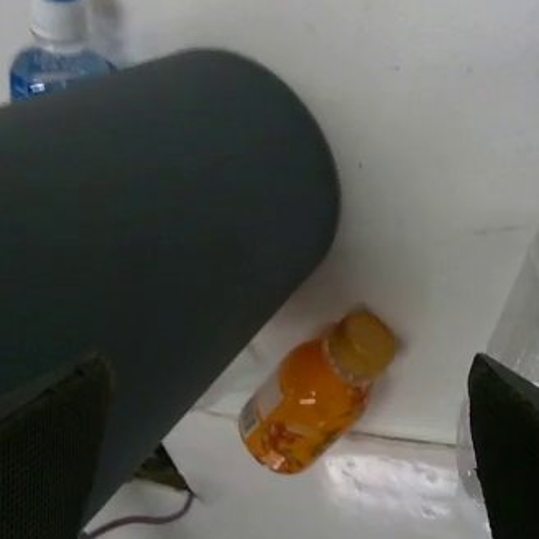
Q: How broad is the orange bottle at (309, 401)? [cm] A rough figure will do.
A: 6
Q: Estimate the camera's range to the orange bottle at (309, 401). [cm] A rough figure will do.
A: 40
